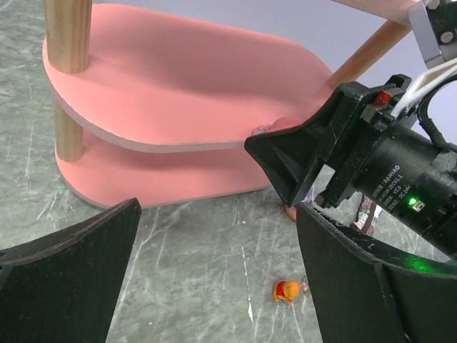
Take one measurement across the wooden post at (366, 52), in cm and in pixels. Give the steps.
True size ≈ 2.9 cm
Edges: (361, 46), (375, 62)
Apparent size = √((375 - 361)² + (62 - 46)²) = 21 px
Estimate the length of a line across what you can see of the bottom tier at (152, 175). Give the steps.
True size ≈ 31.6 cm
Edges: (58, 165), (262, 188)
Apparent size = √((262 - 58)² + (188 - 165)²) = 205 px
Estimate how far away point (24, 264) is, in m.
0.067
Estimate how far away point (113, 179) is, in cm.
38.3
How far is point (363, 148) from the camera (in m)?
0.180
